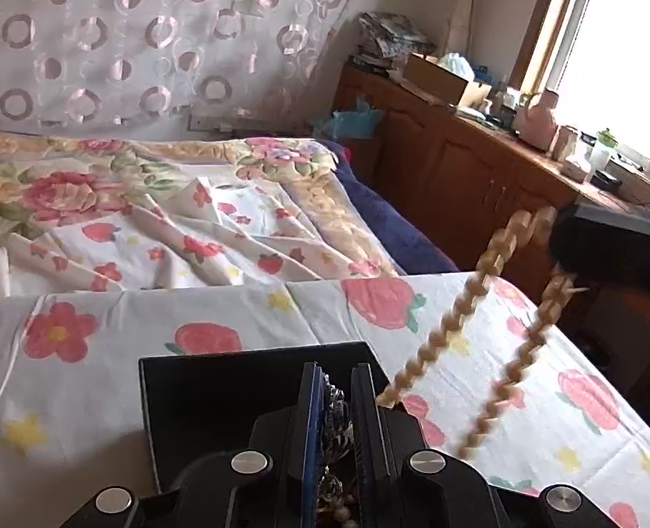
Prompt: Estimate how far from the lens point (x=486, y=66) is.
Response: 188.8 centimetres

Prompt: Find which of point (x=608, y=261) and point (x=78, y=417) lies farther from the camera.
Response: point (x=78, y=417)

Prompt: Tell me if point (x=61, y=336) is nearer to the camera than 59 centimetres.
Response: yes

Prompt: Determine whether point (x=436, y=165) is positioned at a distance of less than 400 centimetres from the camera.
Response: yes

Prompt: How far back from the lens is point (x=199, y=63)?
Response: 178.4 centimetres

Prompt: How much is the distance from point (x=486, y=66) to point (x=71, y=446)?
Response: 219.8 centimetres

